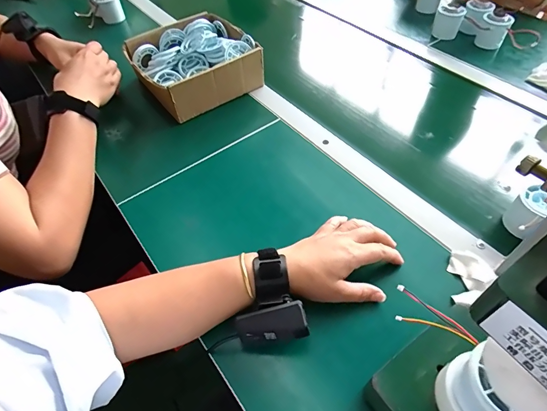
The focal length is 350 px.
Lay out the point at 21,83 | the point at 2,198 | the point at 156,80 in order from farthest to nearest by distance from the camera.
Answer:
1. the point at 21,83
2. the point at 156,80
3. the point at 2,198

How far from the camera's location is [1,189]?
0.41 meters

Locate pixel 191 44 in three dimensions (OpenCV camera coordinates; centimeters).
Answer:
(-15.9, -31.0, 66.7)

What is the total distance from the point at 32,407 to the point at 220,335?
0.17 meters

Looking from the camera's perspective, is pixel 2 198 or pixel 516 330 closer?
pixel 516 330

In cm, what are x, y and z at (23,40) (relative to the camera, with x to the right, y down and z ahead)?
(-48.9, -32.3, 67.9)

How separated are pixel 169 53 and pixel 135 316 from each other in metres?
0.51

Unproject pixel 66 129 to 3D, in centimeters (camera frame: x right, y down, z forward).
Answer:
(-28.6, -10.5, 47.9)

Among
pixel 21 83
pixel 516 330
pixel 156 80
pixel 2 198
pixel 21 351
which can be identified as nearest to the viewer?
pixel 516 330

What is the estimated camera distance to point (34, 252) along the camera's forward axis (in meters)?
0.43

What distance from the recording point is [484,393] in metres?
0.23

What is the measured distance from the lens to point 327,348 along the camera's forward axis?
356 mm

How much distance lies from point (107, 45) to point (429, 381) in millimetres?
1004

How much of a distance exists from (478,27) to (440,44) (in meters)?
0.08

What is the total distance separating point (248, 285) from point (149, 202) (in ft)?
0.81

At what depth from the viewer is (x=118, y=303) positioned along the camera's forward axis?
1.113 feet

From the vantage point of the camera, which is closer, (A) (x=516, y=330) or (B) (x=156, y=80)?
(A) (x=516, y=330)

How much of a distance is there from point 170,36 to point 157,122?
0.557 feet

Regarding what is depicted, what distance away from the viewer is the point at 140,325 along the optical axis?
34.0 cm

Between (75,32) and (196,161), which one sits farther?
(75,32)

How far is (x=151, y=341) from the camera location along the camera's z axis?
13.77 inches

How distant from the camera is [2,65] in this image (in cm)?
75.1

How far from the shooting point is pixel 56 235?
0.43 metres
